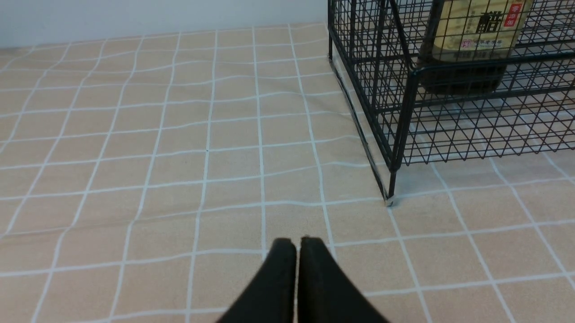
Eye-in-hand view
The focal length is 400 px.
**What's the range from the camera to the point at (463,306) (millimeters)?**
around 253 mm

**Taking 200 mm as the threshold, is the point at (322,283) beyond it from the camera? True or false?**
false

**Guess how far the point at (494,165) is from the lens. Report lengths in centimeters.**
around 34.7 cm

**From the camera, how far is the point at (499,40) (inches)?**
around 12.5 in

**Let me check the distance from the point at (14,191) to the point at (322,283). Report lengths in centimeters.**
around 34.2 cm

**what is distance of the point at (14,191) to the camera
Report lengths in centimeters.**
around 33.7 cm

